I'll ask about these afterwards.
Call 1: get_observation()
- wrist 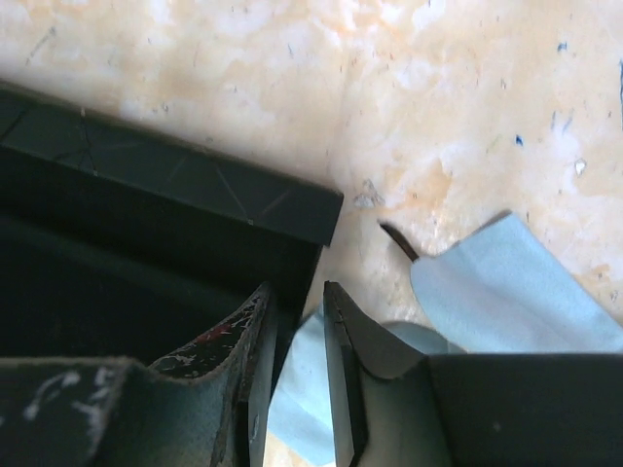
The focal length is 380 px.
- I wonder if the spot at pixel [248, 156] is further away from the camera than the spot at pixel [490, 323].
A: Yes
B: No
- A
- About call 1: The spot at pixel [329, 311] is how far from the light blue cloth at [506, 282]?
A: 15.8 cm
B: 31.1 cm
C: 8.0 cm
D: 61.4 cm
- C
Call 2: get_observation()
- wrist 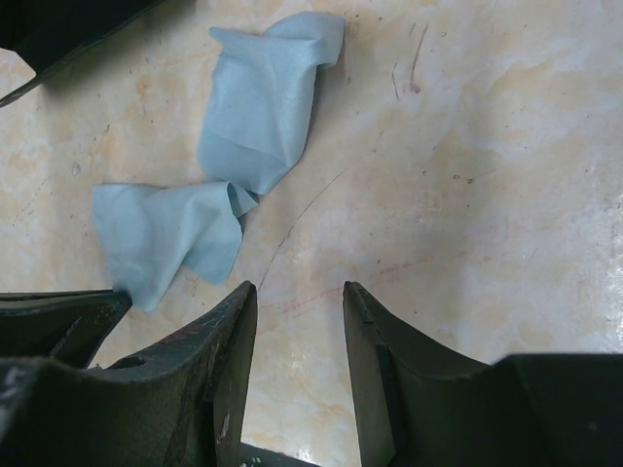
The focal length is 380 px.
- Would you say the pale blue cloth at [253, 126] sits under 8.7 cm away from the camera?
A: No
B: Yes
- A
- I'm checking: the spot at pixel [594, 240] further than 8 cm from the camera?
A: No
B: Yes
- B
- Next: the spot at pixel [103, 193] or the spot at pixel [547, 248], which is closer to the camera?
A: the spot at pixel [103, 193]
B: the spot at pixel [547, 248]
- B
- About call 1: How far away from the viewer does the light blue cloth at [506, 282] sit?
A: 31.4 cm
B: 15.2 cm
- B
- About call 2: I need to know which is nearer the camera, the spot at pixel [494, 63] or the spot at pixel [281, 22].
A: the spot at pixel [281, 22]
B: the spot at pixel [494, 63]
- B
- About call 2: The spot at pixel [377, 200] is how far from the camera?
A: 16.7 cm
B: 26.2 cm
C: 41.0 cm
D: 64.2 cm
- A
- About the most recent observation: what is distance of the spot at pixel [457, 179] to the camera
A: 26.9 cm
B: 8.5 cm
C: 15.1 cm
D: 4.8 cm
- C
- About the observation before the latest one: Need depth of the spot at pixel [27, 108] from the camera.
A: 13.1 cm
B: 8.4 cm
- A
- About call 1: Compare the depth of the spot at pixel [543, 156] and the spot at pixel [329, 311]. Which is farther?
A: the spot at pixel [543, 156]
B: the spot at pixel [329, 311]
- A
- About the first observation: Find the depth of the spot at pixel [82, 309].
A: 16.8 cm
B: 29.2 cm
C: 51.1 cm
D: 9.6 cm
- A
